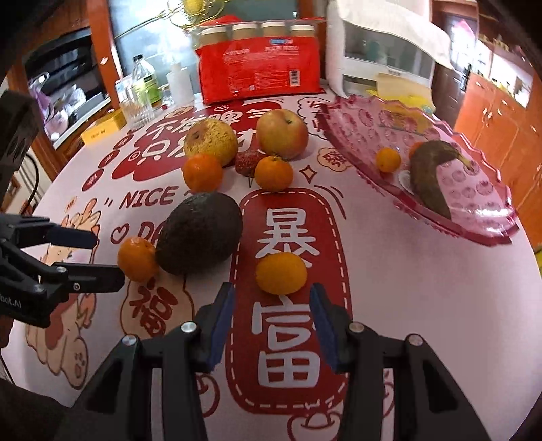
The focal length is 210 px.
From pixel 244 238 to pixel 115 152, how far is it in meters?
0.398

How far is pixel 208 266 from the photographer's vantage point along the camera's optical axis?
0.499 feet

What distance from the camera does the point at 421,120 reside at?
0.771ft

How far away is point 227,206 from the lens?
14.9 centimetres

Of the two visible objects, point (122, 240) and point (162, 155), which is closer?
point (122, 240)

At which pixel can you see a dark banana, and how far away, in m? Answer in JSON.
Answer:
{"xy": [430, 173], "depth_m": 0.158}

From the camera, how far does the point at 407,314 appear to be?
13.6 cm

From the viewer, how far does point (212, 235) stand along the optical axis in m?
0.141

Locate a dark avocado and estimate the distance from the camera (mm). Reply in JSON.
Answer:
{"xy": [200, 232], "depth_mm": 139}

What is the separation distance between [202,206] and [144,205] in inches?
5.43

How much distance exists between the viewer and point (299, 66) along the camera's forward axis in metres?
0.356

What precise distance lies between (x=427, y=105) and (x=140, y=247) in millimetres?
521

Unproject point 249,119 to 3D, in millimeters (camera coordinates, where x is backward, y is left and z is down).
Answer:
(-337, 42, -208)

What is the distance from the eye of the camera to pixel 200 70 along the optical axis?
34.0cm

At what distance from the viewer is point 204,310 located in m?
0.091

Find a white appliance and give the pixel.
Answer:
[379,51]

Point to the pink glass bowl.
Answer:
[481,224]

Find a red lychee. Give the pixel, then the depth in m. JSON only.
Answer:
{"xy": [247, 163], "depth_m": 0.218}

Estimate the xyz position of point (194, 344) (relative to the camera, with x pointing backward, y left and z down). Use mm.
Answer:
(-69, 31, 44)

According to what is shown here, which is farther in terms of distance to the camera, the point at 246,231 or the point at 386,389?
the point at 246,231

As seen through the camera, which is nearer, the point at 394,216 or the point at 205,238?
the point at 205,238

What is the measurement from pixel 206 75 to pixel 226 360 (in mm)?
507

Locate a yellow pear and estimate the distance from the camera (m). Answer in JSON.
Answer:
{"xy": [212, 141], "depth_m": 0.211}
